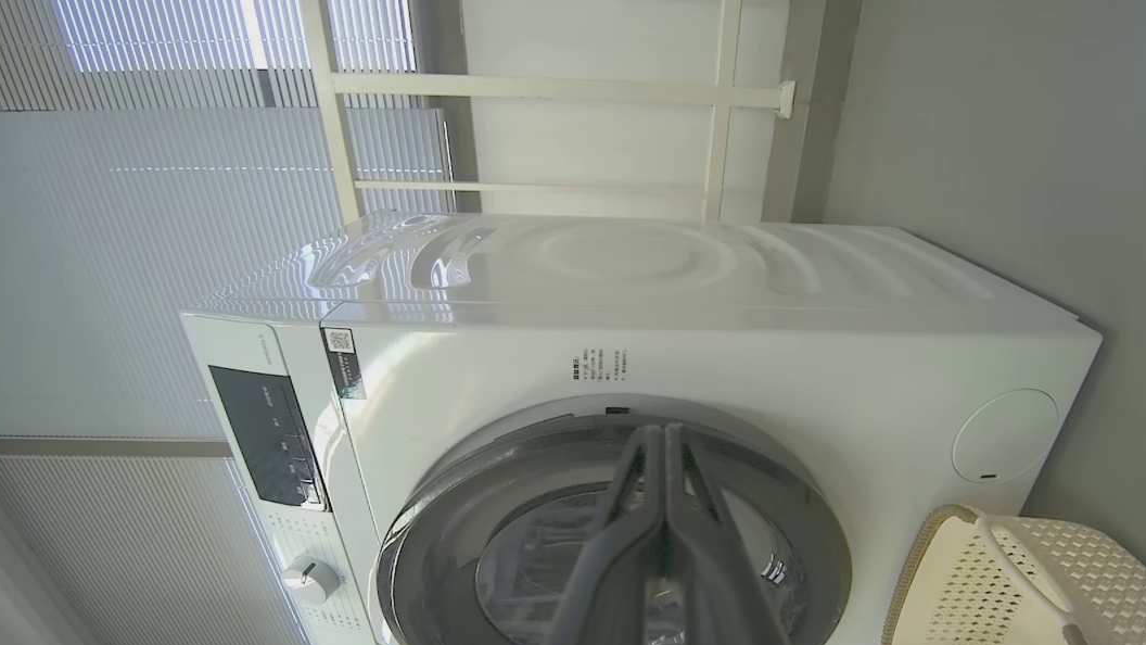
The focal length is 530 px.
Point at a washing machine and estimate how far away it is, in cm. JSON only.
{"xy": [443, 359], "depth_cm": 42.9}
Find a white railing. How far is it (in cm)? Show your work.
Position in the image: (722, 97)
Opposite edges: (317, 93), (793, 89)
Apparent span = √((793 - 317)² + (93 - 89)²) = 476 px
Actual span ≈ 86.9 cm
Distance from the camera = focal length × actual span / apparent span = 530 × 86.9 / 476 = 96.8 cm
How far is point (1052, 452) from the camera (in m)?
0.529
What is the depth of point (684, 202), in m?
1.106
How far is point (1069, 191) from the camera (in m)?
0.516
